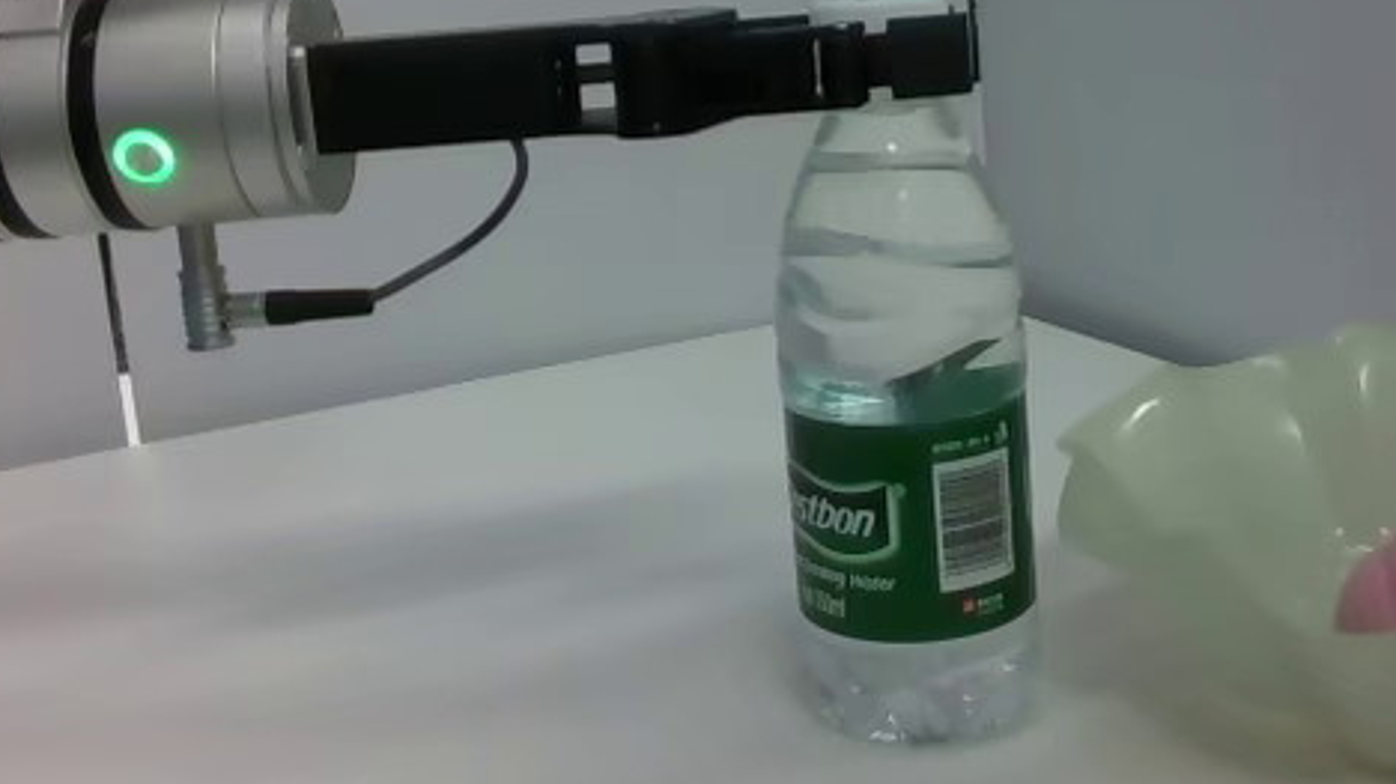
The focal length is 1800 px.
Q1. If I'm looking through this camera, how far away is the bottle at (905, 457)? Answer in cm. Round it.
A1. The camera is 41 centimetres from the bottle at (905, 457).

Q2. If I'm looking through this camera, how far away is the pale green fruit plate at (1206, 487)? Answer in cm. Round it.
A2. The camera is 50 centimetres from the pale green fruit plate at (1206, 487).

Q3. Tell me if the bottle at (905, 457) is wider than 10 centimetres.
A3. No.

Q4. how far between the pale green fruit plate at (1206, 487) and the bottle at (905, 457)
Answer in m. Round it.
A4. roughly 0.12 metres

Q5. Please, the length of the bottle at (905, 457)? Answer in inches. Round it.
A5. Estimated 6 inches.

